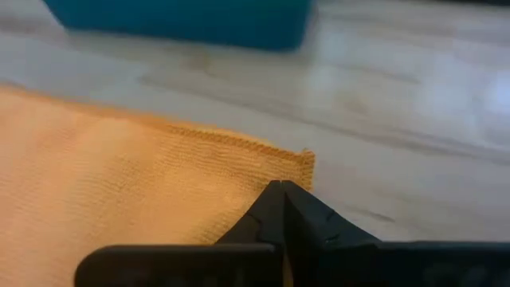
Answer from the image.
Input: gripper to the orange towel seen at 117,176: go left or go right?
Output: left
